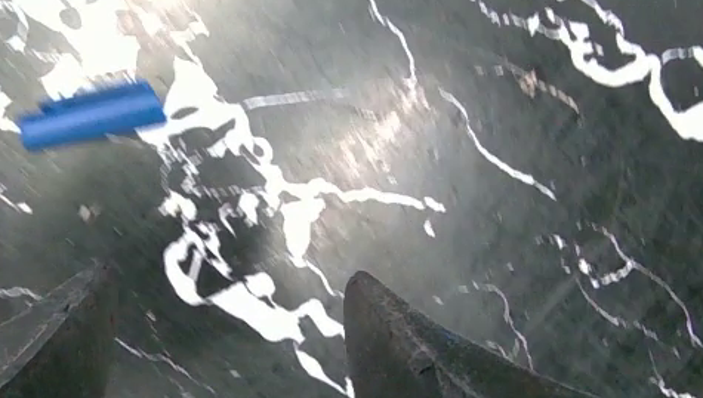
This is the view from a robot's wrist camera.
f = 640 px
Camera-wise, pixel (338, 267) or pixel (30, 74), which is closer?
pixel (30, 74)
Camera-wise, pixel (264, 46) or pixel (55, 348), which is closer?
pixel (55, 348)
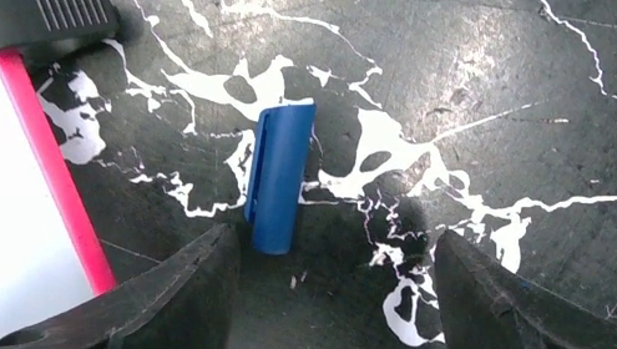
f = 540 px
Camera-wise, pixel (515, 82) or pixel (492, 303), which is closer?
pixel (492, 303)
